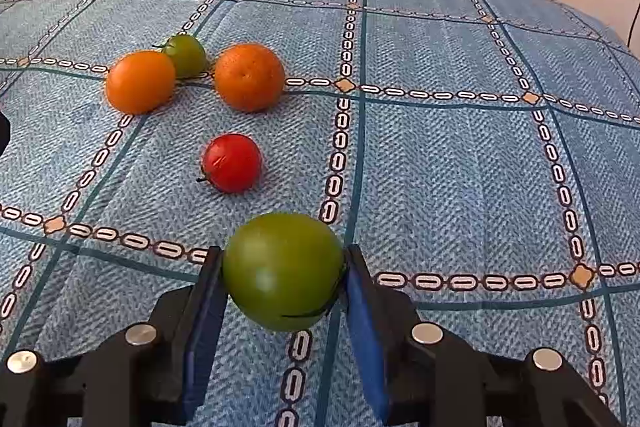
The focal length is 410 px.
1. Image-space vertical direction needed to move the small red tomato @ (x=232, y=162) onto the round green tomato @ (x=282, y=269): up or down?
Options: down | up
down
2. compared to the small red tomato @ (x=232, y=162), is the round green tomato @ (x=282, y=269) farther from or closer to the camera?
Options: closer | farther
closer
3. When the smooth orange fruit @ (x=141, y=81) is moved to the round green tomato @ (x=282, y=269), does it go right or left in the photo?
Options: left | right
right
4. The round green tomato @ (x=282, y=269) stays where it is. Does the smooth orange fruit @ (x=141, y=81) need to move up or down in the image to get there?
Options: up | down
down
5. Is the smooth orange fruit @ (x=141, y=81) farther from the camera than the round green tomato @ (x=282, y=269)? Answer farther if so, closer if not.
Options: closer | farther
farther
